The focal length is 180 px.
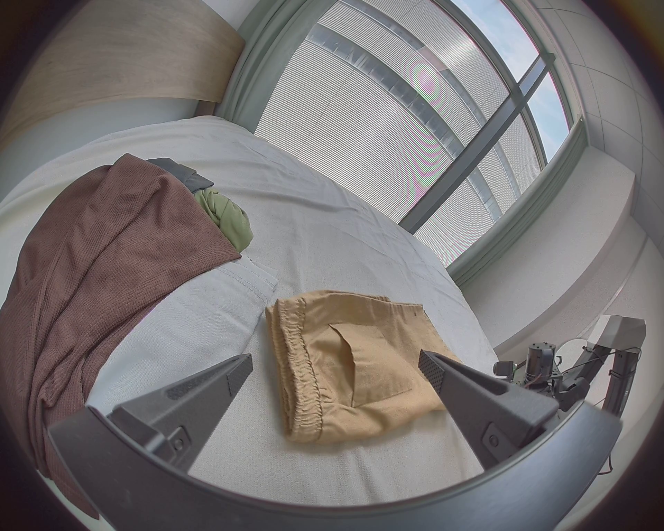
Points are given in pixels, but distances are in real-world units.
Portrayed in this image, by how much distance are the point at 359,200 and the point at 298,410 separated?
3.581 feet

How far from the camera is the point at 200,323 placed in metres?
0.14

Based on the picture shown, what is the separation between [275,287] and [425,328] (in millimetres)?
363

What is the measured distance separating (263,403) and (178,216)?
0.24 metres

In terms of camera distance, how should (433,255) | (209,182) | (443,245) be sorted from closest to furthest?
(209,182) < (433,255) < (443,245)

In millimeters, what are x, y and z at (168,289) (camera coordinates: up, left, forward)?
(-23, 158, 135)

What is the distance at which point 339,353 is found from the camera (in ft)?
0.68

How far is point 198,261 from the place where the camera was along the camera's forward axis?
17.4 cm

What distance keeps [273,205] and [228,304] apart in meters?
0.31

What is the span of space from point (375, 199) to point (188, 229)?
1317 mm

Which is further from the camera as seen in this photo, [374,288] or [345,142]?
[345,142]

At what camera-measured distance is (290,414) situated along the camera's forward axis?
140mm

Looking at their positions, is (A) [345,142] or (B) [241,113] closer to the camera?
(B) [241,113]

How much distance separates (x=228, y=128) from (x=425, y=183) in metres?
1.39

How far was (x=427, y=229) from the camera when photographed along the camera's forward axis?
1428mm

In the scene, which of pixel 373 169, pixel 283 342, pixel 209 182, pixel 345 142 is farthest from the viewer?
pixel 373 169

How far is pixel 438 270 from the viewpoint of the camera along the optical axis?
1116 millimetres

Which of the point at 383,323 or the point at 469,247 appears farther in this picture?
the point at 469,247

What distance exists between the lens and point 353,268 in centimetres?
44.0

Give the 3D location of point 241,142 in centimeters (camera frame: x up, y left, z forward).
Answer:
(52.8, 38.6, 61.9)

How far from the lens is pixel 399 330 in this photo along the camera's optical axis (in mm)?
330

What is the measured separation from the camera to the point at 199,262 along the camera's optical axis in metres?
0.17

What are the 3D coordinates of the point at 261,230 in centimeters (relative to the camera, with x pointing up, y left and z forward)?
(7.1, 14.0, 33.5)
